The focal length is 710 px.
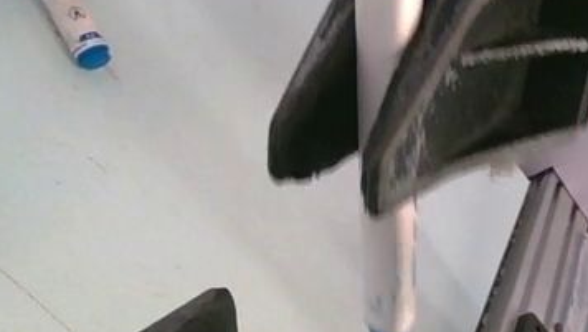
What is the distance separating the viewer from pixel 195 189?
365mm

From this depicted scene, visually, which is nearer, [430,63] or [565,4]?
[430,63]

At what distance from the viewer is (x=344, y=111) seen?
0.449ft

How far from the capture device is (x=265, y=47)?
456mm

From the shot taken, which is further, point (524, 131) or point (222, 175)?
point (222, 175)

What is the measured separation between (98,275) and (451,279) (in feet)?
0.842

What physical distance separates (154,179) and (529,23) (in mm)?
226

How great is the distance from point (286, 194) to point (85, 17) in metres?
0.135

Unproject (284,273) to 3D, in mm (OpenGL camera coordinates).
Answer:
(-3, -57, -378)

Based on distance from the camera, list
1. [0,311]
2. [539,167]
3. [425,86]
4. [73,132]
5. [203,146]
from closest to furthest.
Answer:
1. [425,86]
2. [0,311]
3. [73,132]
4. [203,146]
5. [539,167]

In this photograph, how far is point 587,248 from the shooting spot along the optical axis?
65.2cm

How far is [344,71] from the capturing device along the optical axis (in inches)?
5.27

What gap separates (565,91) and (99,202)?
22.1cm

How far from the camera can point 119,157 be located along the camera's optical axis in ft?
1.128

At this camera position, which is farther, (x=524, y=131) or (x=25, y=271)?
(x=25, y=271)

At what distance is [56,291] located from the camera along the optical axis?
29.3 centimetres

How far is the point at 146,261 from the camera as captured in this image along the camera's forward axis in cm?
32.6

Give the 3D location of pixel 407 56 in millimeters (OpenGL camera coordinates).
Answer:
(21, 19, -128)

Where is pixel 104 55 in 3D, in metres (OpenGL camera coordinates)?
(-0.084, 0.050, -0.353)

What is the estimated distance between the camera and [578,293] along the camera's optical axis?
597 millimetres

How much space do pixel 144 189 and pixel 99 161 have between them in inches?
0.89

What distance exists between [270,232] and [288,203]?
0.025m

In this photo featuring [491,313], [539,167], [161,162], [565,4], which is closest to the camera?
[565,4]
